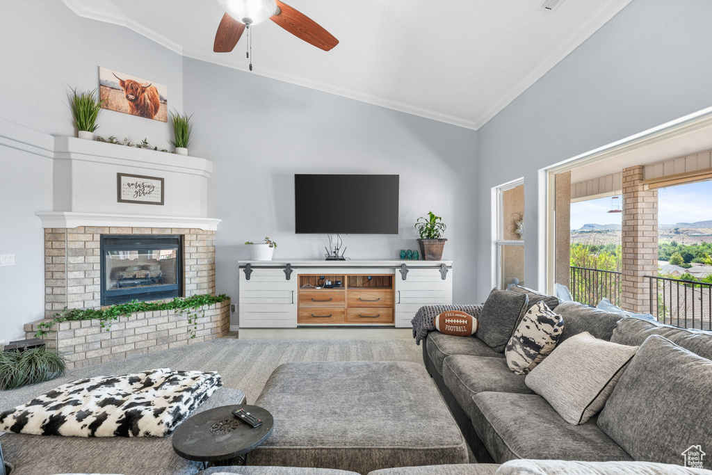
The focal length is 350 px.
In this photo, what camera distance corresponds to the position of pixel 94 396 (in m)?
1.65

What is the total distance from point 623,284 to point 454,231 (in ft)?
8.20

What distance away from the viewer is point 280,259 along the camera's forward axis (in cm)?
465

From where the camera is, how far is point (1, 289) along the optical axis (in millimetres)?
2984

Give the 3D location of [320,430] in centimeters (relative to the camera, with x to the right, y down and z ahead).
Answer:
(-15, 80, 144)

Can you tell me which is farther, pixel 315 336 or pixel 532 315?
pixel 315 336

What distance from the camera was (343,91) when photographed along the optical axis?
4.66 m

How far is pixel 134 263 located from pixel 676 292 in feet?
15.8

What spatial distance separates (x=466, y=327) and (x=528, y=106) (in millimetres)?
2247

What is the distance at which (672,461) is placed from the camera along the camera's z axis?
1039mm

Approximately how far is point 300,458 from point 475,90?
3.85m

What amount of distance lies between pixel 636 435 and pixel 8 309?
442 cm

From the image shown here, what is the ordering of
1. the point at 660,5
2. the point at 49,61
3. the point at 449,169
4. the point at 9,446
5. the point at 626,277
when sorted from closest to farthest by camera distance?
the point at 9,446, the point at 660,5, the point at 626,277, the point at 49,61, the point at 449,169

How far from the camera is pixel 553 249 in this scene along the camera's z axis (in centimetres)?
322

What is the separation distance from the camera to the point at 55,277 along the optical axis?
344 centimetres

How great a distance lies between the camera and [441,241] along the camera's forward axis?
14.7 feet

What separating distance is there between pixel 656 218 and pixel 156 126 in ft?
16.4

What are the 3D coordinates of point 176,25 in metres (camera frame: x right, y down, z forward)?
(-2.05, -2.42, 3.97)

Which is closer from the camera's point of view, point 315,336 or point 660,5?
point 660,5

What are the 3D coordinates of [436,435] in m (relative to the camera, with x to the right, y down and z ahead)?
(0.33, 0.81, 1.42)

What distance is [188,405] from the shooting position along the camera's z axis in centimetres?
160

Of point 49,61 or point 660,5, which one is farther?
point 49,61

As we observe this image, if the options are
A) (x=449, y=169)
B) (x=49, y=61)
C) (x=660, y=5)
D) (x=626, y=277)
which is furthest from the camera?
(x=449, y=169)
